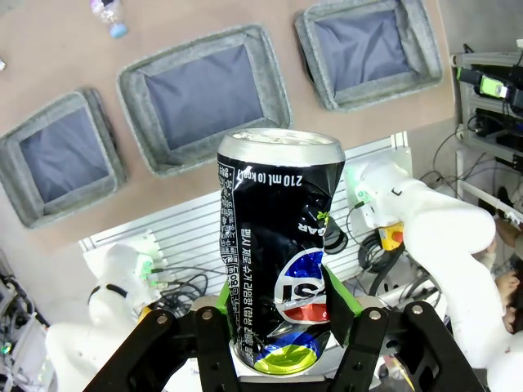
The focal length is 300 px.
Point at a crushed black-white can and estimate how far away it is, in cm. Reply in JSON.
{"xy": [277, 212], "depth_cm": 10.7}
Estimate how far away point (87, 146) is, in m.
0.548
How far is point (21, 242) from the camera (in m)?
1.474
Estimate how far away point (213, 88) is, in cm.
55.6
